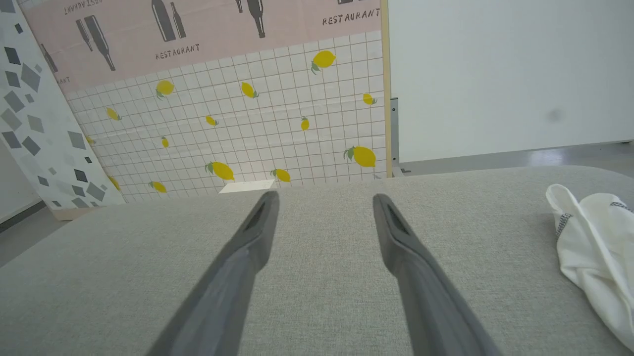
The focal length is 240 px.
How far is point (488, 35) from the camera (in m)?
0.838
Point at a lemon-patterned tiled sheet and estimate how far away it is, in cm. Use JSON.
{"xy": [269, 114], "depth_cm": 89.0}
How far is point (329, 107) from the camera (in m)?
0.851
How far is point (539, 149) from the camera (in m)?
0.999
